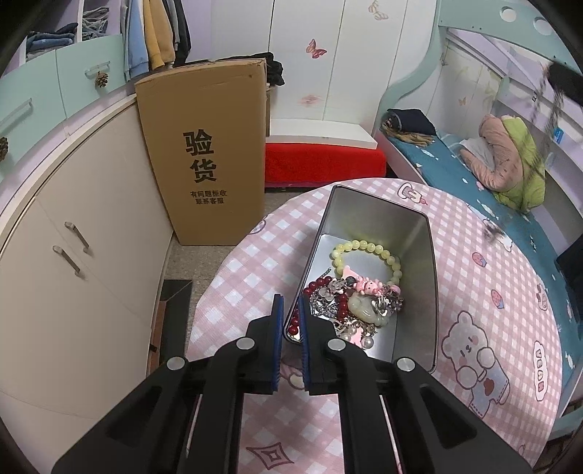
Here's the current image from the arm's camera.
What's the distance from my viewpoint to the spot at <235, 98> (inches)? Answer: Estimated at 22.7 inches.
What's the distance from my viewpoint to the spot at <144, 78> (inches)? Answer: Estimated at 18.7 inches.
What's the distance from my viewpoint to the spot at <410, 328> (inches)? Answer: Estimated at 6.0 inches.
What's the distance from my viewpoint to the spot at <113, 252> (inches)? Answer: Estimated at 20.4 inches.
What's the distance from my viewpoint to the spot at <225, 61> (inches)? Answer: Estimated at 23.2 inches.
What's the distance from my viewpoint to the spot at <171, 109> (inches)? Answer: Estimated at 22.1 inches.
